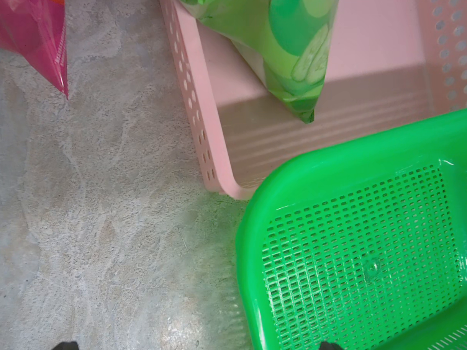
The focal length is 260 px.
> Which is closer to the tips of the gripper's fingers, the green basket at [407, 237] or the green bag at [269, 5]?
The green bag
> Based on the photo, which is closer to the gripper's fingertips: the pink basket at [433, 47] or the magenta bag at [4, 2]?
The magenta bag
